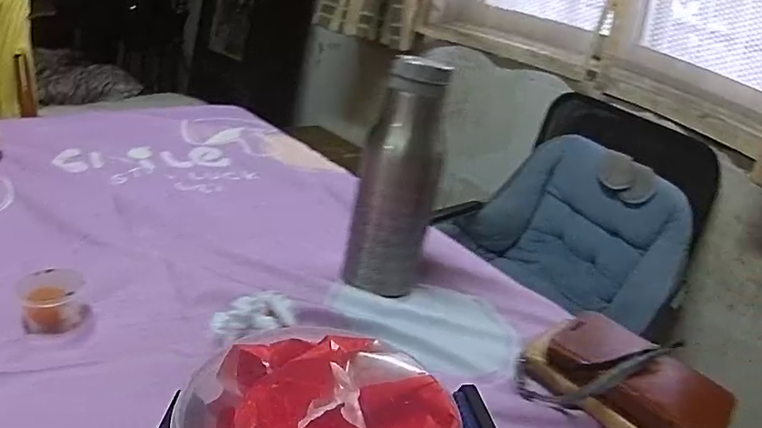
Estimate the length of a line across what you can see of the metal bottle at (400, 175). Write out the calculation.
True span ~ 6.7 cm
Endpoints: (361, 168), (437, 183)
Apparent span = sqrt((437 - 361)**2 + (183 - 168)**2) = 77 px
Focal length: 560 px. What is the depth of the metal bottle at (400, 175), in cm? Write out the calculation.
Depth = focal length * true span / apparent span = 560 * 6.7 / 77 = 48.7 cm
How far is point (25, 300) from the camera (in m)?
0.370
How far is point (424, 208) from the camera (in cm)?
48.4
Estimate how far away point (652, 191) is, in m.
0.990
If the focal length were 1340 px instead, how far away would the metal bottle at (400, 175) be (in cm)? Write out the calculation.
Depth = focal length * true span / apparent span = 1340 * 6.7 / 77 = 116.6 cm
